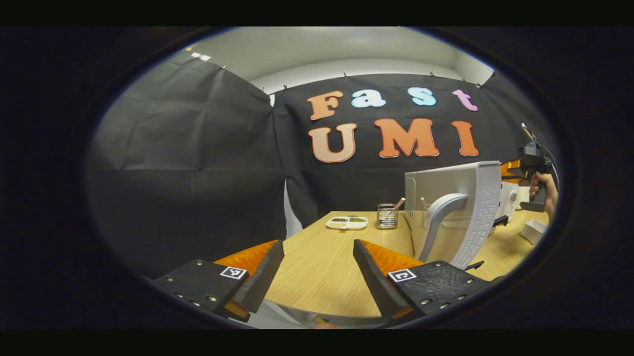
Question: Let me know whether the spot at (x=271, y=149) is farther from the camera than 0.69 metres. Write 1 for yes and 0 for no.
Answer: 1

Question: Tell me how far into the scene the spot at (x=293, y=164) sits, measured from the camera.
Answer: Approximately 1.178 metres.

Question: From the camera, how far is the spot at (x=250, y=281)?
Answer: Approximately 0.070 metres.

Question: Any idea how far the spot at (x=262, y=278) is from the spot at (x=293, y=164)?
Answer: Approximately 1.123 metres.

Question: Hey, which is nearer the camera, the spot at (x=412, y=118) or the spot at (x=262, y=278)?
Answer: The spot at (x=262, y=278).

Question: What's the camera's distance to the spot at (x=216, y=221)?
Answer: Approximately 0.654 metres.

Question: What distance separates the spot at (x=295, y=159) from the camera?
Answer: Approximately 1.178 metres.

